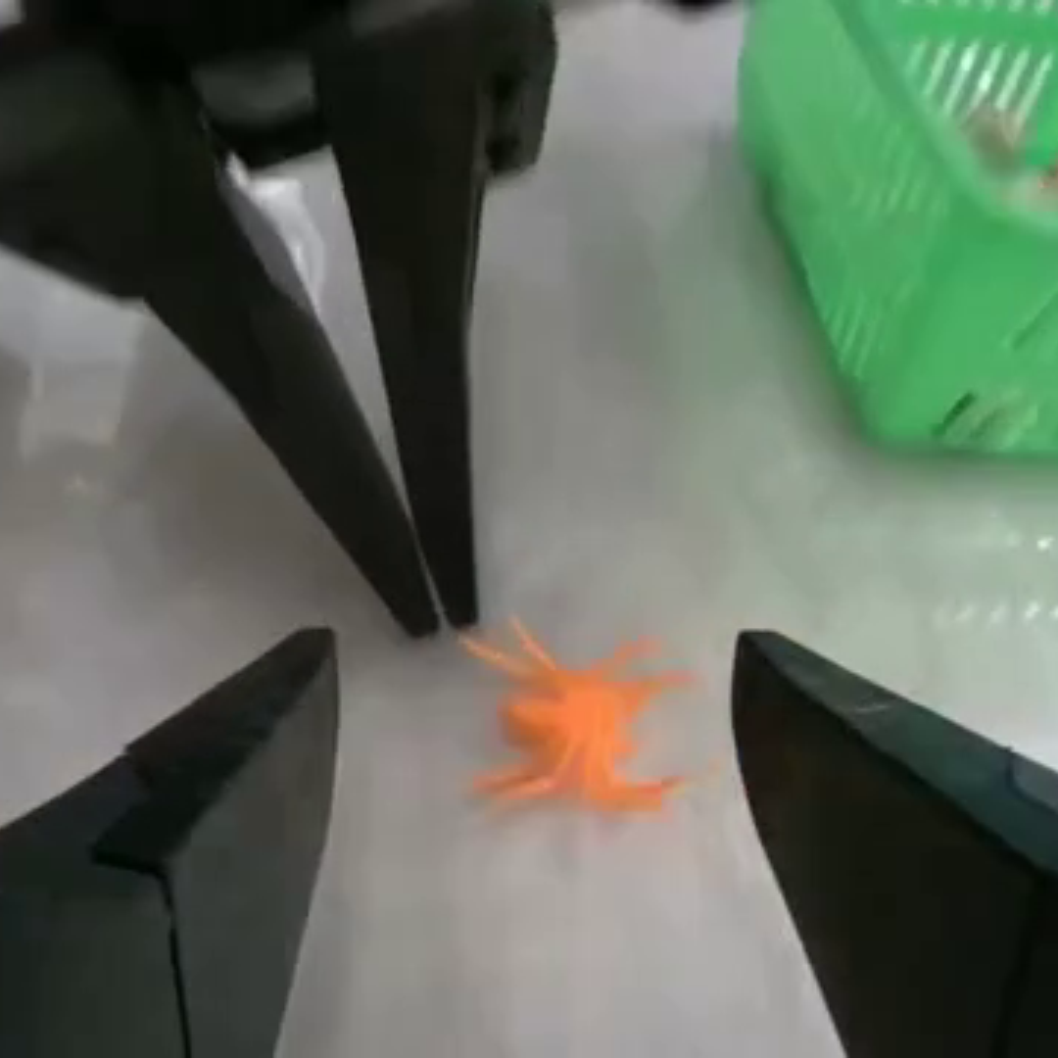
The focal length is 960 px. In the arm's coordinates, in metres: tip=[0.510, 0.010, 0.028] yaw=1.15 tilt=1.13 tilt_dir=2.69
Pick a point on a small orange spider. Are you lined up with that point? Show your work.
Small orange spider: at (568, 724)
Spot straight below the gripper: (531, 796)
Offset right in the picture ≈ 0.006 m
Offset up in the picture ≈ 0.010 m
Picture right, in the arm's axes = (cos(yaw), sin(yaw)) = (cos(1.15), sin(1.15)) = (0.408, 0.913)
Picture up, in the arm's axes = (-sin(yaw), cos(yaw)) = (-0.913, 0.408)
Move = offset right × picture right + offset up × picture up = 0.006 × (0.408, 0.913) + 0.010 × (-0.913, 0.408) = (-0.007, 0.010) m
Goal = tip + move = (0.510, 0.010) + (-0.007, 0.010) = (0.503, 0.020) m
Distance to move = √((-0.007)² + 0.010²) = 0.012 m
Lined up (within 0.02 m)? 0.012 < 0.02, so yes
